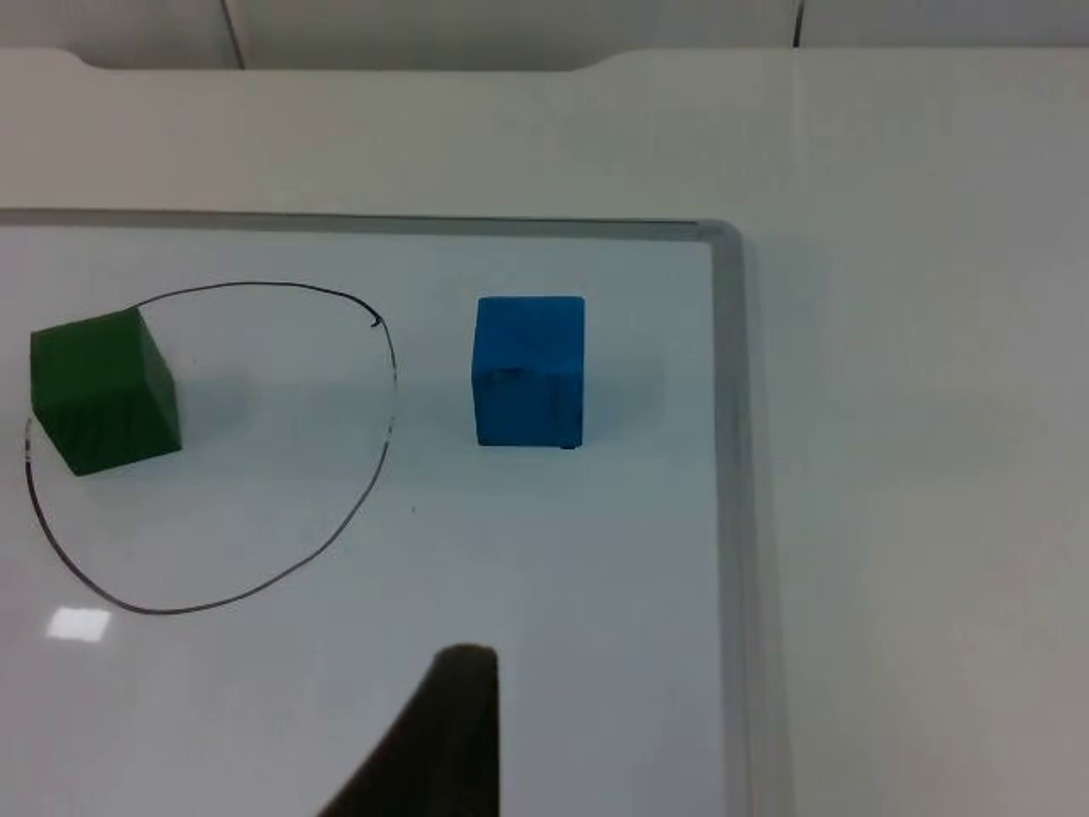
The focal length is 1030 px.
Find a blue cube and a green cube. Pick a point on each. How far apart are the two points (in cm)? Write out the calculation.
Blue cube: pixel (530, 373), depth ≈ 44.8 cm
Green cube: pixel (108, 392), depth ≈ 45.1 cm
Gap across the image ≈ 18.2 cm
Depth gap = 45.1 - 44.8 = 0.3 cm
Straight-line distance = √(gap across the image² + depth gap²) = √(18.2² + 0.3²) = 18.2 cm
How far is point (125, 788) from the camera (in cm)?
38.6
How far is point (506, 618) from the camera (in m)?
0.425
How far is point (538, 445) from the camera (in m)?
0.483
